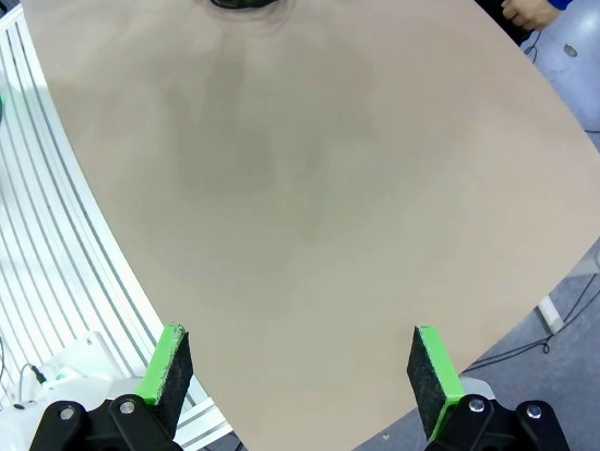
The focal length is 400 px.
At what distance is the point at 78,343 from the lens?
1.747 ft

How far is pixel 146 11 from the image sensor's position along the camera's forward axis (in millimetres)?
493

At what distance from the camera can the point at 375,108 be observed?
45.6 cm

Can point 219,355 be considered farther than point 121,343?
No

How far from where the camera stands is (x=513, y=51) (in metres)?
0.475

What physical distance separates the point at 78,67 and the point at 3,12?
1.705 meters

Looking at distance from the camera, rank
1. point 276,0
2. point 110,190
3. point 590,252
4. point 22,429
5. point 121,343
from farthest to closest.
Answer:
point 590,252
point 121,343
point 276,0
point 110,190
point 22,429

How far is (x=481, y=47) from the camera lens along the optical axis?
47.5cm

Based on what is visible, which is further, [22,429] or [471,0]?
[471,0]

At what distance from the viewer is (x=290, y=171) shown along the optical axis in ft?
1.446

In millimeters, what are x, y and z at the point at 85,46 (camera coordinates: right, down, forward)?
(-315, -268, 484)

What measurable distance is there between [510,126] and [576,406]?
54.86 inches

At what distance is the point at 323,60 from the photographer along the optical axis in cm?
46.9

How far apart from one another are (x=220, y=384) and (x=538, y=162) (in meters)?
0.471

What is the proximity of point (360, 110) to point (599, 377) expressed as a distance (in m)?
1.568

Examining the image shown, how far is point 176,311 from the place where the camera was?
412 millimetres

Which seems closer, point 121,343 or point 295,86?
point 295,86

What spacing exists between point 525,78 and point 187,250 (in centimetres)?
50.3

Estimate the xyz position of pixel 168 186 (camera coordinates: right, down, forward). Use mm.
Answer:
(-152, -46, 439)

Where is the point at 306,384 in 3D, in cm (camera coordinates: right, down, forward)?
(0.7, 16.9, 39.6)

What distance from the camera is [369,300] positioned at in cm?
41.3

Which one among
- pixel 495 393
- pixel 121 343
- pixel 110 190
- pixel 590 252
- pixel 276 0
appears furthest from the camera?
pixel 590 252

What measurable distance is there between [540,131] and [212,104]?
42.9cm
